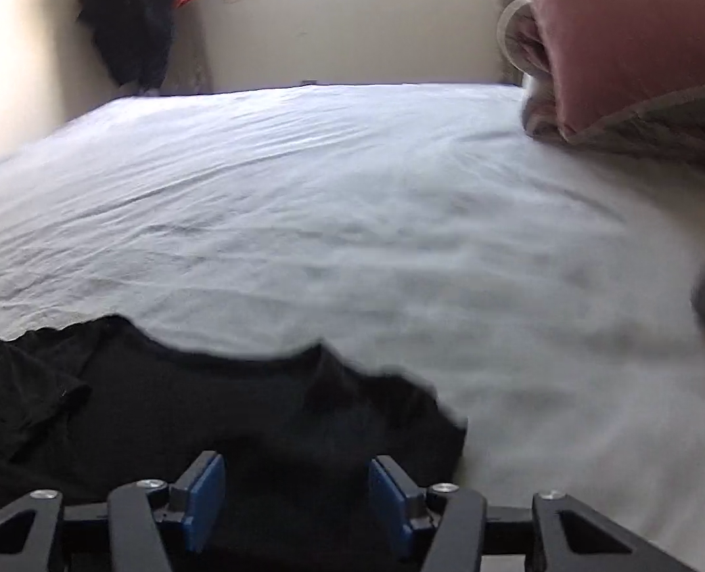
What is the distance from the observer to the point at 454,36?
6.985 ft

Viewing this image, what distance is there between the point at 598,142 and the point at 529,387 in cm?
59.5

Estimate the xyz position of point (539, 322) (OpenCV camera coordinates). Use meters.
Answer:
(0.130, 0.022, 0.321)

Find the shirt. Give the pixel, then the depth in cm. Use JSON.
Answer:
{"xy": [225, 408], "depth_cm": 26.4}

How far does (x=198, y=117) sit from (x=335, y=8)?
1.477 metres

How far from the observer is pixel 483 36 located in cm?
208.0

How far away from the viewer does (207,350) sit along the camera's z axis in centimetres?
31.6

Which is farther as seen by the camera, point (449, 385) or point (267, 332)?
point (267, 332)

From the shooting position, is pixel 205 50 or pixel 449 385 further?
pixel 205 50

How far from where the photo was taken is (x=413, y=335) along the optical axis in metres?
0.319

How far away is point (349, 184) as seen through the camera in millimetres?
584

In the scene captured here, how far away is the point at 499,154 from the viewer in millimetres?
664

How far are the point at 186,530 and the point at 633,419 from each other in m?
0.251

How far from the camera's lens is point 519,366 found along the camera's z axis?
0.285 m

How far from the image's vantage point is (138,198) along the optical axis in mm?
624

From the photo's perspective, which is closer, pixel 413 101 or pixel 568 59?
pixel 568 59

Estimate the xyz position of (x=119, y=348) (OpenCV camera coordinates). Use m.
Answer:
(-0.167, 0.042, 0.321)

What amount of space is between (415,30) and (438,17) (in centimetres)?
13.7
